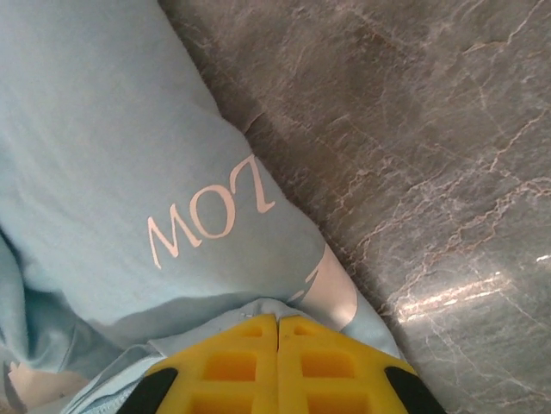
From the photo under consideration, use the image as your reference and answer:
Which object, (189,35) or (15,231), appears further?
(15,231)

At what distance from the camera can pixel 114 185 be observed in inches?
3.91

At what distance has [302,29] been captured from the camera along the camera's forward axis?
0.088 metres

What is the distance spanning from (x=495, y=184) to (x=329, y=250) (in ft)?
0.160

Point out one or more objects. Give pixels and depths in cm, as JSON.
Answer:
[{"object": "white letters", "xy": [211, 220], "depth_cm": 9.4}]

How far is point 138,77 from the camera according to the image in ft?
0.289

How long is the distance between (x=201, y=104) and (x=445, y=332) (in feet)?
0.348

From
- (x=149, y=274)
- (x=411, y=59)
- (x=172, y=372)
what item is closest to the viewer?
(x=172, y=372)

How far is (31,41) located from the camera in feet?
0.299

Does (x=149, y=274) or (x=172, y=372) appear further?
(x=149, y=274)

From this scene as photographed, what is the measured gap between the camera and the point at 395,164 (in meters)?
0.095

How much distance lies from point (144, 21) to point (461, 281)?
118mm

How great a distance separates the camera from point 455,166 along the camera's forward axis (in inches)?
3.60

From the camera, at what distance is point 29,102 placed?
0.098 meters

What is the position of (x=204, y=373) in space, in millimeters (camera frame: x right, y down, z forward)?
(-15, 33, 66)

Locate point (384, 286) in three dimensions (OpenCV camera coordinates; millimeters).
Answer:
(35, 27, 111)

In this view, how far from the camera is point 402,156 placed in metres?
0.094

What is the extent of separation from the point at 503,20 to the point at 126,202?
10.9cm
